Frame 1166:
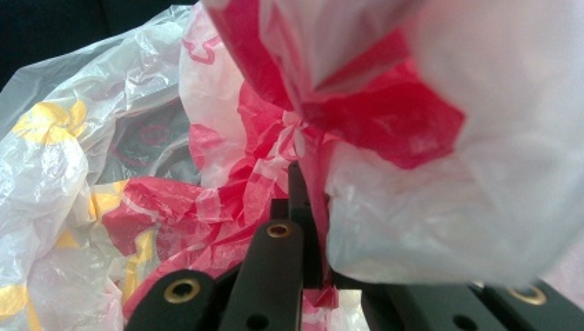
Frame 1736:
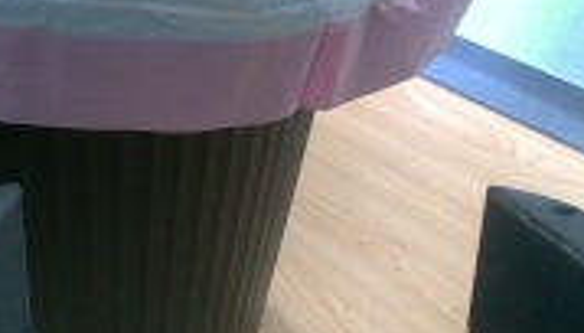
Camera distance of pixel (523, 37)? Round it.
It's 1.91 m away.
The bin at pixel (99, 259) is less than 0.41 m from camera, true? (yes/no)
yes
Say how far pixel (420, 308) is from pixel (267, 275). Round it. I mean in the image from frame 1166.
0.03 m or so.
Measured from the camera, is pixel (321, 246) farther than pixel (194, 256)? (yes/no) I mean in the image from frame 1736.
yes
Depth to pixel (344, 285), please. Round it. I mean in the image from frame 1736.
0.42 m.
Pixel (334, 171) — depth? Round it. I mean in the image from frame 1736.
0.51 m.
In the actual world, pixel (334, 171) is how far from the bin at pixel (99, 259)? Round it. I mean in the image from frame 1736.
Roughly 0.30 m in a straight line.
